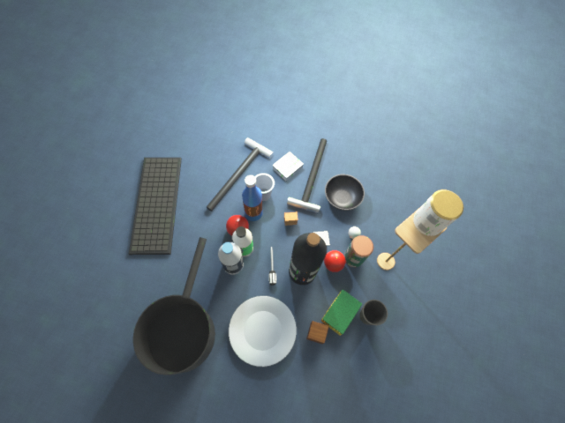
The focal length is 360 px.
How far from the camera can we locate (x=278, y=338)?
104.4 cm

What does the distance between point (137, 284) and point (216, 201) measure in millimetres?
357

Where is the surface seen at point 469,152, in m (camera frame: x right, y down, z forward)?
(0.701, -0.224, 1.340)

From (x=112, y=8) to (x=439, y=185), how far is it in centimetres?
157.9

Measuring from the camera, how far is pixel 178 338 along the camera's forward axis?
1035mm

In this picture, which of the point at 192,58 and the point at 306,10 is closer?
the point at 192,58

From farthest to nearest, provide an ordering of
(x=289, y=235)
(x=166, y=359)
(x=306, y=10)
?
(x=306, y=10) > (x=289, y=235) > (x=166, y=359)

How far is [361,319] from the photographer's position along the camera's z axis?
106.0 cm

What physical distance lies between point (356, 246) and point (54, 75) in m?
1.351

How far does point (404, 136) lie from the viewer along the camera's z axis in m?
1.360

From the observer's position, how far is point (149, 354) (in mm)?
1002

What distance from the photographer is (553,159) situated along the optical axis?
4.398ft

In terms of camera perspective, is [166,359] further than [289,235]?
No

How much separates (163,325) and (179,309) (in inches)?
2.42

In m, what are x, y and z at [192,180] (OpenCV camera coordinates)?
(-0.314, -0.110, 1.252)

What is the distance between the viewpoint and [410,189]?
1.266 m

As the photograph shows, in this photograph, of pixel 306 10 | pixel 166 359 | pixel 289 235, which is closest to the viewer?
pixel 166 359

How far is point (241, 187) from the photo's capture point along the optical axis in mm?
1247

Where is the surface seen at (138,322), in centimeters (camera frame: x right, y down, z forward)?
(-38.3, 29.6, 94.7)

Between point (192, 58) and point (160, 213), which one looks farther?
point (192, 58)

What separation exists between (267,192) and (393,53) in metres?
0.900

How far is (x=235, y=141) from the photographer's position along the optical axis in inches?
52.11

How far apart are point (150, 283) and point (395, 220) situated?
0.821 metres
